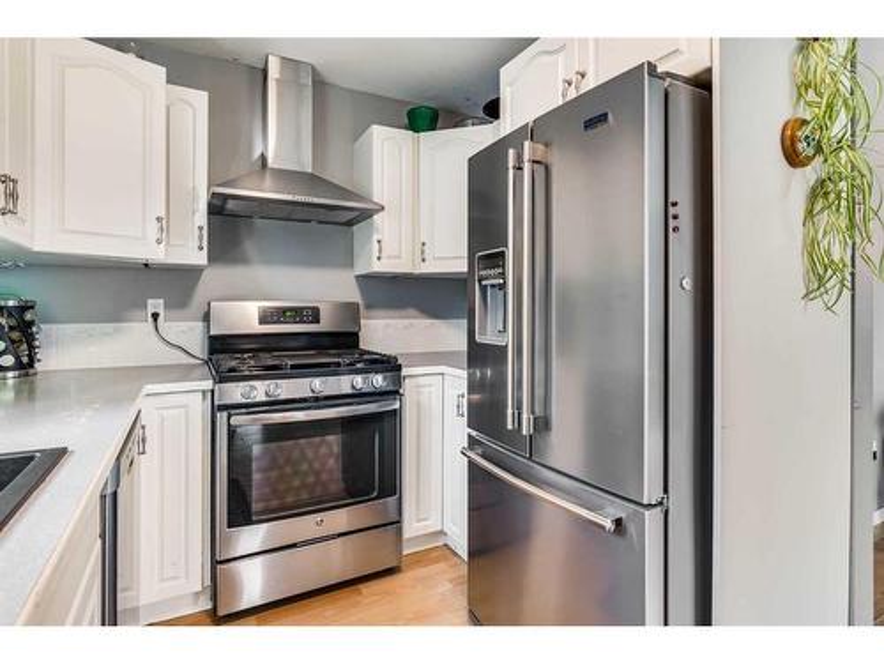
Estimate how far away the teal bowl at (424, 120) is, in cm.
255.1
